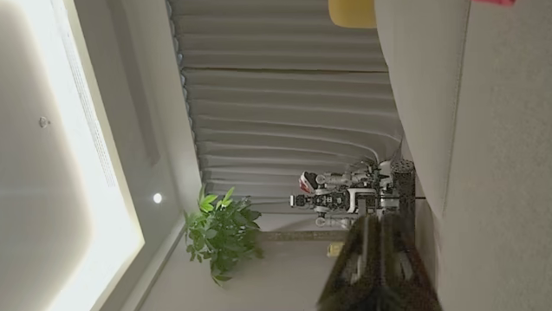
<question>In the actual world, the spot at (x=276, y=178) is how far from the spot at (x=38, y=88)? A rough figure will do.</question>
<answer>2.3 m</answer>
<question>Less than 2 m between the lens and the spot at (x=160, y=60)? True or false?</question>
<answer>false</answer>
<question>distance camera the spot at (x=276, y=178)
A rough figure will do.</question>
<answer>4.7 m</answer>
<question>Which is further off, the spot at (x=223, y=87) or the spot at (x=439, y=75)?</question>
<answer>the spot at (x=223, y=87)</answer>
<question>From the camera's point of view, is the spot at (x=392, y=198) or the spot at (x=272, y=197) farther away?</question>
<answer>the spot at (x=272, y=197)</answer>
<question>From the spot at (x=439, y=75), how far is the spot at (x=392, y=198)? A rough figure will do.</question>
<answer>2.6 m</answer>
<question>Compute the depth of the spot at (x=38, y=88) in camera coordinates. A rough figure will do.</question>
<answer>3.0 m</answer>
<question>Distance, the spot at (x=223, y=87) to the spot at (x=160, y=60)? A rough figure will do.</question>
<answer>0.6 m</answer>
